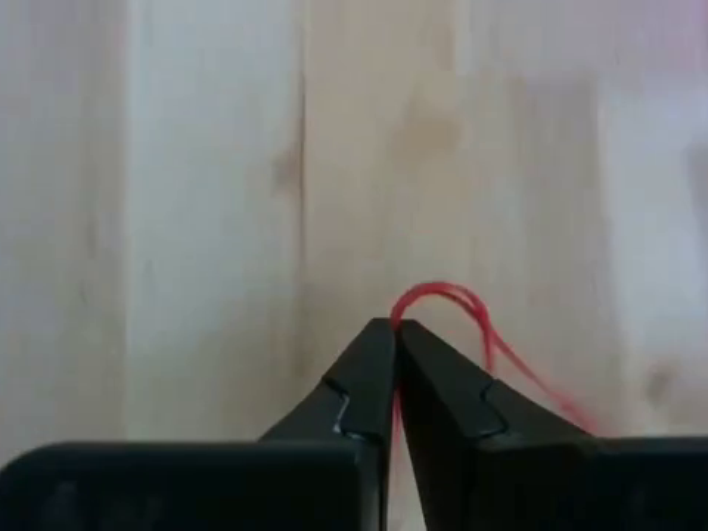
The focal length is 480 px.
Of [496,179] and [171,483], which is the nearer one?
[171,483]

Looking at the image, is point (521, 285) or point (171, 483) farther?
point (521, 285)

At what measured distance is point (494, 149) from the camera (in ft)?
0.433

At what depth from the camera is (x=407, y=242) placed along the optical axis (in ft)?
0.415

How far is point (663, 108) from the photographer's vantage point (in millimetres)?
140

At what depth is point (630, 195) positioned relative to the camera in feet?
0.446

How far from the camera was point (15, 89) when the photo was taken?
4.63 inches

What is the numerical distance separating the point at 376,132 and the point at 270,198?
33 mm

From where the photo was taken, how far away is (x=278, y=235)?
122 mm

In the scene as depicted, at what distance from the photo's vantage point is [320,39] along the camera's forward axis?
128 millimetres

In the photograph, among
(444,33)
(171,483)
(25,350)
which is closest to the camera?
(171,483)

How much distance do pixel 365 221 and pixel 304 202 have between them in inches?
0.64

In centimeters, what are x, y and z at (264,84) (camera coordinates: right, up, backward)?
(-2.3, 4.7, -12.5)

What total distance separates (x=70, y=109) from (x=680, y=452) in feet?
0.449

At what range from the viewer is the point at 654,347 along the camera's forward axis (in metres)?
0.132

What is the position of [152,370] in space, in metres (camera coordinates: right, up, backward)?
(-0.048, -0.025, -0.116)

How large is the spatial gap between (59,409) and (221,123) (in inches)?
3.11

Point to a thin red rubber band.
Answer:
(443, 301)
